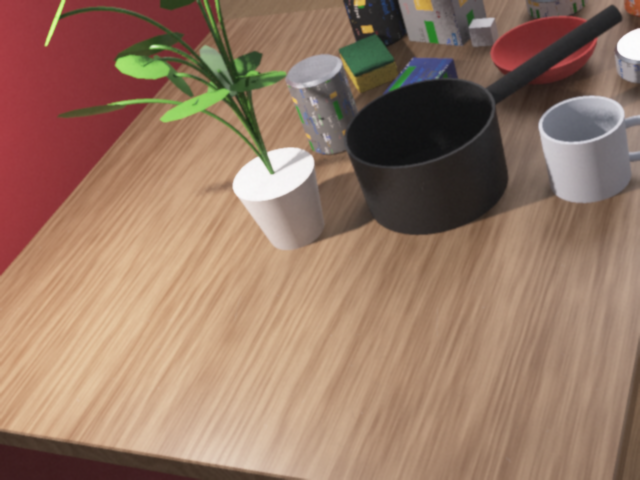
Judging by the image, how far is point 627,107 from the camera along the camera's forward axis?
1069 mm

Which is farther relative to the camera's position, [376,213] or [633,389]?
[376,213]

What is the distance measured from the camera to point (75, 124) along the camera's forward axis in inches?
52.18

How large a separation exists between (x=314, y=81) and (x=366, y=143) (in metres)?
0.109

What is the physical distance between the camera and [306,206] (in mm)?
1022

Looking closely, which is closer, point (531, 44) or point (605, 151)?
point (605, 151)

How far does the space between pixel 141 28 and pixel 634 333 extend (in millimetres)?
948

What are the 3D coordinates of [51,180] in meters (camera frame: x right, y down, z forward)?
(-0.377, -0.084, 1.286)

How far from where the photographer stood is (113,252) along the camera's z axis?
3.835ft

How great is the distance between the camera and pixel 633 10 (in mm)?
1206

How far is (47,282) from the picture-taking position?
116.3cm

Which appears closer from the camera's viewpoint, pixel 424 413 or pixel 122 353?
pixel 424 413

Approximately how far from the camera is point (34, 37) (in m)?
1.252

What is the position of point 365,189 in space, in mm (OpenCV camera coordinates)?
(50, -56, 1015)

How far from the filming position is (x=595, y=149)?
920mm

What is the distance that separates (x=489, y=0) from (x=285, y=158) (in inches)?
20.42

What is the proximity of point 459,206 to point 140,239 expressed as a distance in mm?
427

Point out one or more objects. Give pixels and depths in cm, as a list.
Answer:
- sponge (368, 63): 127.6 cm
- bowl (535, 41): 121.5 cm
